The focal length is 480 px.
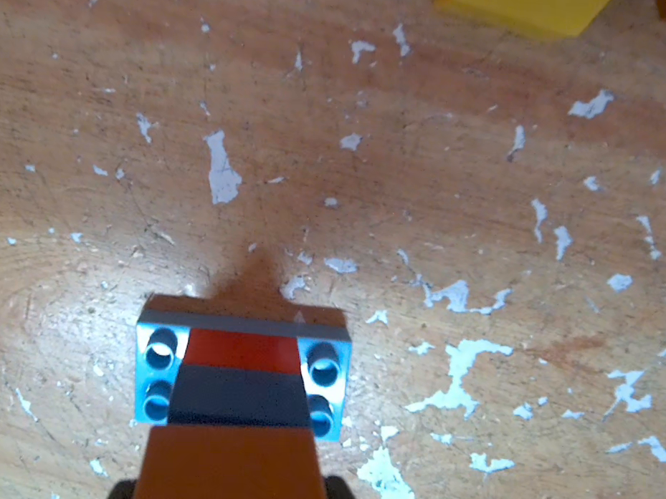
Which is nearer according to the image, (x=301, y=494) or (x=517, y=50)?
(x=301, y=494)

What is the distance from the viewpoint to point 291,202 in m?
0.141

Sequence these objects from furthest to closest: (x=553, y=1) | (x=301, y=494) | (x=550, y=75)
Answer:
(x=550, y=75)
(x=553, y=1)
(x=301, y=494)

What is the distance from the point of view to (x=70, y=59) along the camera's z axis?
12.0 cm

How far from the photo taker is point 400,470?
0.172 metres

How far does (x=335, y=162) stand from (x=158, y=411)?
0.088m

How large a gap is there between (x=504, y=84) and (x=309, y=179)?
5.7 centimetres

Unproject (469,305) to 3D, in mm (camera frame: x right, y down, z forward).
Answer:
(39, 15, 159)

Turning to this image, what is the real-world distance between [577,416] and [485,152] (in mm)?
87

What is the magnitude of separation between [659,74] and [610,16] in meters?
0.020

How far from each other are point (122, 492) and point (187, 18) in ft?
0.352

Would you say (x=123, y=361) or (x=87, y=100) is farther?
(x=123, y=361)

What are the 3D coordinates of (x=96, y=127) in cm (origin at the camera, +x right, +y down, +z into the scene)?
(-6.8, -3.3, 12.6)

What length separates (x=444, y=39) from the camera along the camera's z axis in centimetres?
13.6

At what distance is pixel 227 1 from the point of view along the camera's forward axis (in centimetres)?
12.4

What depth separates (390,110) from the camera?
139 millimetres

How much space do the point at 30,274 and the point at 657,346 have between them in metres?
0.193

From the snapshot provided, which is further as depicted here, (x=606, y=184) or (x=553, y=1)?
(x=606, y=184)

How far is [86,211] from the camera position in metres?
0.132

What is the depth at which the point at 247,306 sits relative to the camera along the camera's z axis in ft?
0.485

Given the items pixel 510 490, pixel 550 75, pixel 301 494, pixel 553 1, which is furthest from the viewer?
pixel 510 490

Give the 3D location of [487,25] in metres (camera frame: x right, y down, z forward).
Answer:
(0.039, -0.055, 0.137)

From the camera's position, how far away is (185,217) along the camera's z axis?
0.137 m
